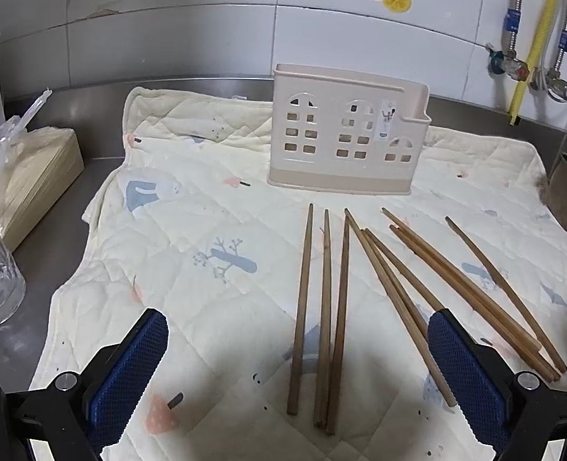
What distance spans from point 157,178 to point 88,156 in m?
0.193

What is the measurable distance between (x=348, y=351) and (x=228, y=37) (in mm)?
424

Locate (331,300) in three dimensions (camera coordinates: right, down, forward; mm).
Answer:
(40, 59, 267)

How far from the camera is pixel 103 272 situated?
0.262 m

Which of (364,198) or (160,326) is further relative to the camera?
(364,198)

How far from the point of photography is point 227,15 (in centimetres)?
38.0

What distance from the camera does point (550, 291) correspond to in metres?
0.274

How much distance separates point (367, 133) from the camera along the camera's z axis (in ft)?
1.170

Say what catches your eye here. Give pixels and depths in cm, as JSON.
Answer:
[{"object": "beige utensil holder", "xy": [347, 137], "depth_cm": 36.1}, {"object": "cream quilted mat", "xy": [201, 249], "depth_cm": 30.3}]

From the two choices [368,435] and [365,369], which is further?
[365,369]

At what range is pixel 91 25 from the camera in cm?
35.5

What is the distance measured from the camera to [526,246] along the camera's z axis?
341mm

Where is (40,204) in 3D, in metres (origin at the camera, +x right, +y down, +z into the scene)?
(-0.307, -0.030, 0.325)

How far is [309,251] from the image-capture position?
313 mm

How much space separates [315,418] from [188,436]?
3.20 inches

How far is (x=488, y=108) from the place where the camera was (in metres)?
0.471

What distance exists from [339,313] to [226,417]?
0.123 m

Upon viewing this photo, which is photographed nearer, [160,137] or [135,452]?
[135,452]
